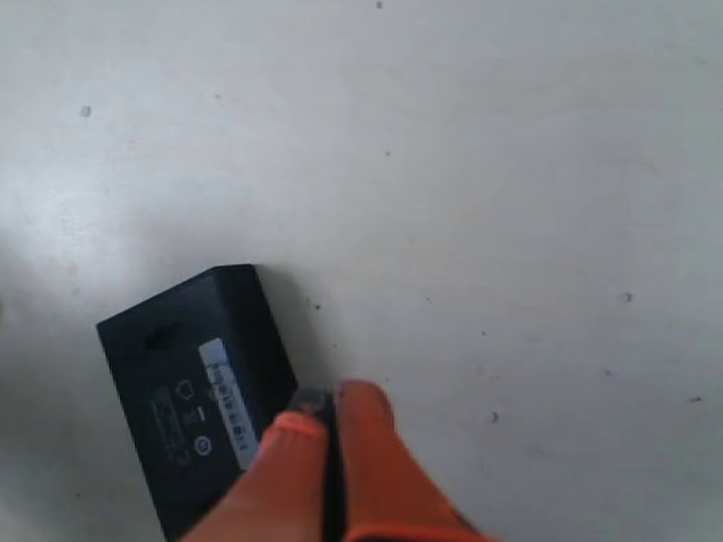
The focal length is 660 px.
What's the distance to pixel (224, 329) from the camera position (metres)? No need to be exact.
Depth: 0.20 m.

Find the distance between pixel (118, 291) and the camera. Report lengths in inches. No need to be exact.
Roughly 10 in.

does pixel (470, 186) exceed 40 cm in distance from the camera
no

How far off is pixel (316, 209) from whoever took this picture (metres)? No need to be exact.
Depth: 0.22 m.

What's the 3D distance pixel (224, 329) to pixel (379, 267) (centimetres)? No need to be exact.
Close to 5 cm.

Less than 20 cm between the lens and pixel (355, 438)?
yes

